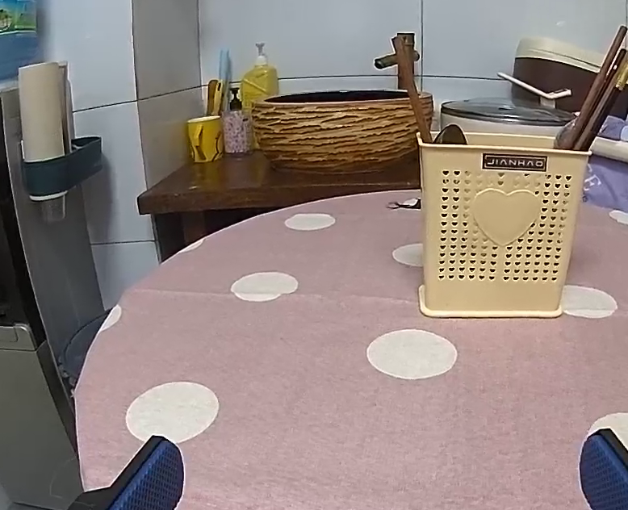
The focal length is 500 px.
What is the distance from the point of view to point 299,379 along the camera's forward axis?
0.361 meters

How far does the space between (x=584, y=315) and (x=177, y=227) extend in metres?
0.857

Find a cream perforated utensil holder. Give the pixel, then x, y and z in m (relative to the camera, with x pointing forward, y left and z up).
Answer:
(502, 230), at (0.389, -0.155, 0.022)

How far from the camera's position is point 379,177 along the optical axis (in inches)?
36.00

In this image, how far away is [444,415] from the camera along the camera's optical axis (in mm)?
308

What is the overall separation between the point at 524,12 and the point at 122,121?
103.8 cm

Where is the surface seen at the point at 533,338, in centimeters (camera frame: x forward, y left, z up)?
(38.4, -18.4, -6.9)

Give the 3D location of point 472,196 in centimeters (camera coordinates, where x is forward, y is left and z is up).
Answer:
(38.2, -12.6, 4.8)

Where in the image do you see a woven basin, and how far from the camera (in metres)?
[341,127], 0.883 metres

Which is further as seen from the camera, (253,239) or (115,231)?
(115,231)

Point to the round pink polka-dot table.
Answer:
(409,422)

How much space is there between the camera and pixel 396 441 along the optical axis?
29.2 cm

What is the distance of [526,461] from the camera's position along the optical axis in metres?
0.260

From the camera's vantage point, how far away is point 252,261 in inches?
22.69

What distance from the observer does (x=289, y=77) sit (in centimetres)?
127.3

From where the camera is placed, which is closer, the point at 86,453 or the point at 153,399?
the point at 86,453

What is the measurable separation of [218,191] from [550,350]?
69.3 centimetres

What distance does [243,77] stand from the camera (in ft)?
3.979

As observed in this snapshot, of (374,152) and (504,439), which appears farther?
(374,152)

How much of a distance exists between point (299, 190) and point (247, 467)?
66.2 cm
